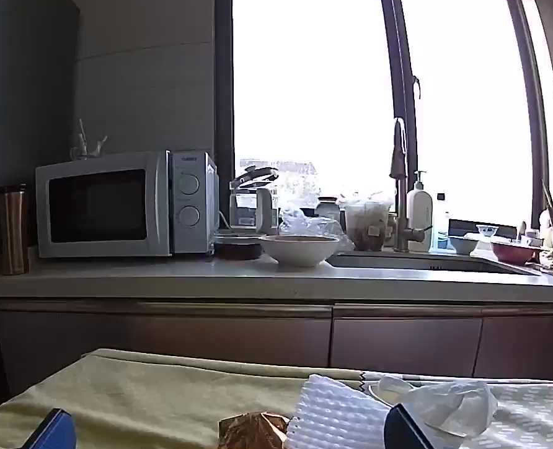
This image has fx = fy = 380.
Is the spot at column 131, row 294 at a shallower depth than the spot at column 46, row 403? (yes/no)
no
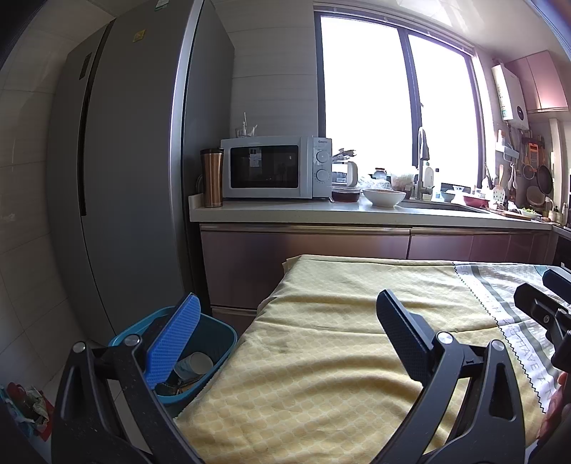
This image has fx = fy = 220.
Is the spot at column 203, row 194 at a shallower depth than the spot at column 359, row 66? (yes/no)
yes
